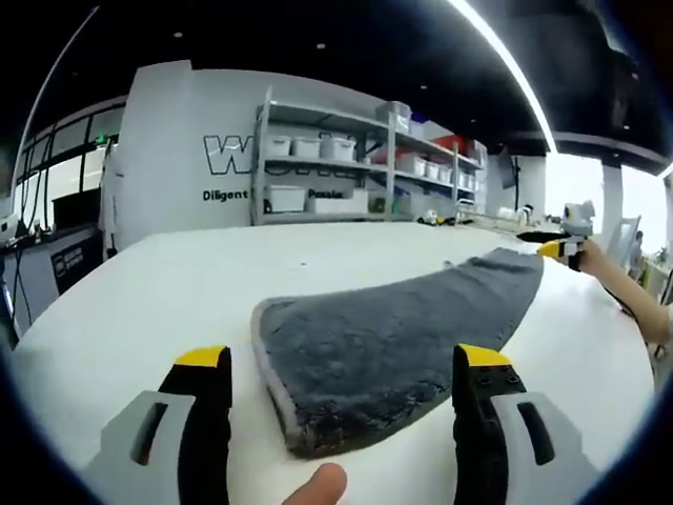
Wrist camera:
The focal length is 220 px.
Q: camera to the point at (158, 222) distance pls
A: The point at (158, 222) sits about 182 centimetres away.
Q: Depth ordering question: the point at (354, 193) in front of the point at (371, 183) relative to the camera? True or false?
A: true
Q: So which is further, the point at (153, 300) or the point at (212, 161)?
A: I think the point at (212, 161).
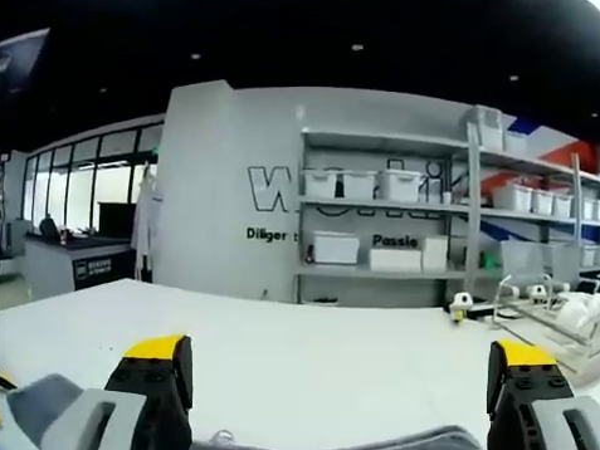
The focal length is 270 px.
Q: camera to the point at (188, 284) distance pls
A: The point at (188, 284) sits about 276 centimetres away.
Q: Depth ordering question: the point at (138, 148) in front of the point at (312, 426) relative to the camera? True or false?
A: false
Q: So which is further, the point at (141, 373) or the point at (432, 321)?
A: I think the point at (432, 321).
